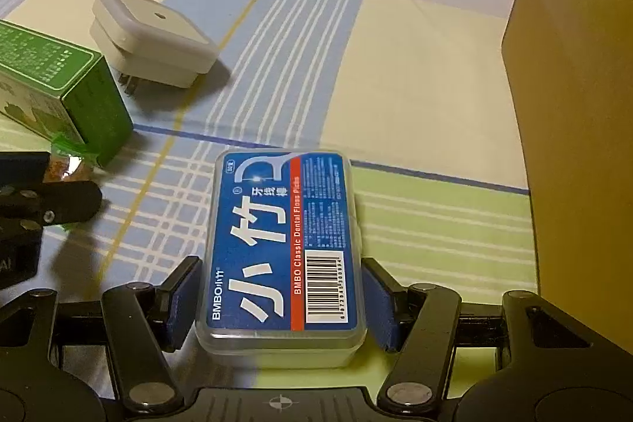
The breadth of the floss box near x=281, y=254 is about 4.7cm.
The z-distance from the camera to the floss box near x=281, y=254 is 13.1cm.
